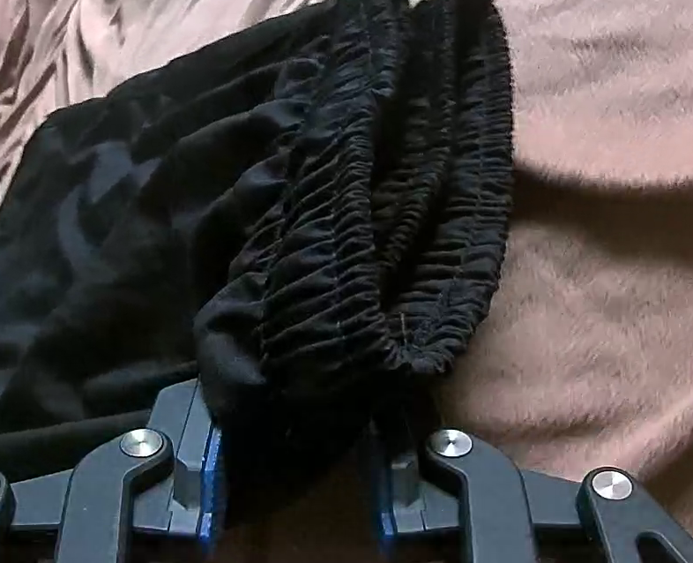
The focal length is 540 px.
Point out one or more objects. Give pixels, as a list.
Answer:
- bunched elastic waistband (390, 171)

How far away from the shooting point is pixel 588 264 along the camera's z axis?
0.13 m

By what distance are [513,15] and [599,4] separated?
32mm

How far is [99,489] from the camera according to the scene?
75 mm

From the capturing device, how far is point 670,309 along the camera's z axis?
4.61 inches

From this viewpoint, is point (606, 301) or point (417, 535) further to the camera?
point (606, 301)

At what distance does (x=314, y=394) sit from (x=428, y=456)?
0.080 ft

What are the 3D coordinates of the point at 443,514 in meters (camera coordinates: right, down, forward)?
(0.016, 0.037, 0.080)

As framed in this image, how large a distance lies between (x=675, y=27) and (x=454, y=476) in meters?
0.14

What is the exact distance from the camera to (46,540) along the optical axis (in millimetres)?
69

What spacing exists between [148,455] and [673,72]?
15.9cm

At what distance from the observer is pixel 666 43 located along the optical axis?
5.07 inches

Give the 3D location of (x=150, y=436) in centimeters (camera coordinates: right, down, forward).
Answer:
(-3.4, 2.8, 8.9)

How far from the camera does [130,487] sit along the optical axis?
0.08 metres

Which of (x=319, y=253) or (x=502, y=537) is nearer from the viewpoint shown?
(x=502, y=537)

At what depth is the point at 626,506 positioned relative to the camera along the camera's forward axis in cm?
7.6

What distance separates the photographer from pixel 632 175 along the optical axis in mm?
125
